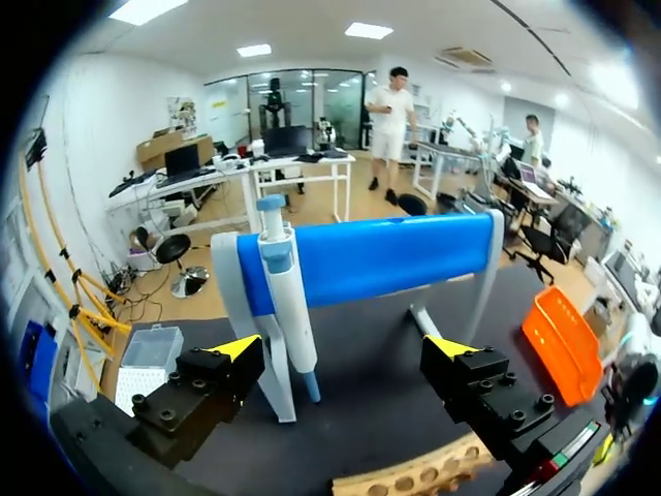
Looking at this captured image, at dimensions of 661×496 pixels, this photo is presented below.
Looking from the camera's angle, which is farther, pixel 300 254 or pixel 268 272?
pixel 300 254

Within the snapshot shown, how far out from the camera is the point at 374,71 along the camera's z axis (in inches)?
143.98

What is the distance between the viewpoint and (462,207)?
8.033 feet

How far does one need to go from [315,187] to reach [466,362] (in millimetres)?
3193

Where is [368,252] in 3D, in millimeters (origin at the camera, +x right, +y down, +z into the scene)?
(23, -5, 182)

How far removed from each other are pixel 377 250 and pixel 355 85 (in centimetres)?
595.7

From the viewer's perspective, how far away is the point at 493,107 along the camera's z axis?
12.023 ft

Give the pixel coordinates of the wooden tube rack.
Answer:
[413, 478]

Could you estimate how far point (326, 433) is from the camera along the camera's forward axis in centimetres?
24.7

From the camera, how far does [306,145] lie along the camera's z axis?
177.4 cm

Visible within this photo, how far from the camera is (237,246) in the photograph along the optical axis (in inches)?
5.83

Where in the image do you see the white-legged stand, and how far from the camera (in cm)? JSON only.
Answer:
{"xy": [392, 253], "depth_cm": 18.8}

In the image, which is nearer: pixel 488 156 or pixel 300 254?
pixel 300 254

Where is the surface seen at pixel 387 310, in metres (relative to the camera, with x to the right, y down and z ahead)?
(0.096, 0.107, 0.437)

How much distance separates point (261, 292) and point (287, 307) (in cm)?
3.5

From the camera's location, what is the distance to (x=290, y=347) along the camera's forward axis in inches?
6.47

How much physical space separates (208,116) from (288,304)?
5.992 m

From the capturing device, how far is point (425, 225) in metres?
0.187
